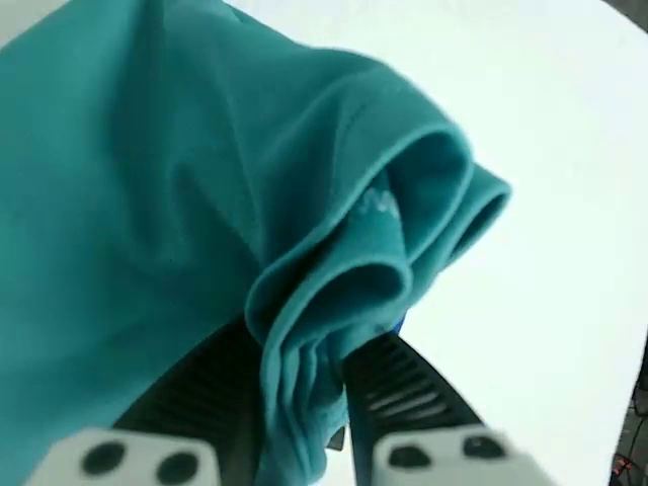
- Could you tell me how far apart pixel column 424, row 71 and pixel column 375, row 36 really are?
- 3.7 centimetres
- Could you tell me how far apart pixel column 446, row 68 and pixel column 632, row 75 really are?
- 16.5 centimetres
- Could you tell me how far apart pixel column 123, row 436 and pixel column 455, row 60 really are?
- 27.5 centimetres
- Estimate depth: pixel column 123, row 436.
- About 7.7 centimetres.
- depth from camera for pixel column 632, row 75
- It's about 34.0 centimetres away.
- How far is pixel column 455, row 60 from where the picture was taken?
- About 28.3 centimetres from the camera.
